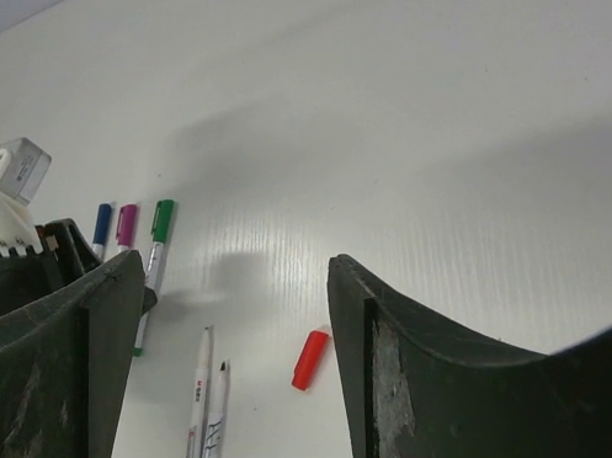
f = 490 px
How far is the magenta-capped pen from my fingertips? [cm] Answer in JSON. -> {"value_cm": 33.3}
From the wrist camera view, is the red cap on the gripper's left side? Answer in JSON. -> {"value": false}
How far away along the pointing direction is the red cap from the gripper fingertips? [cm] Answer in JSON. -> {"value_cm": 5.7}
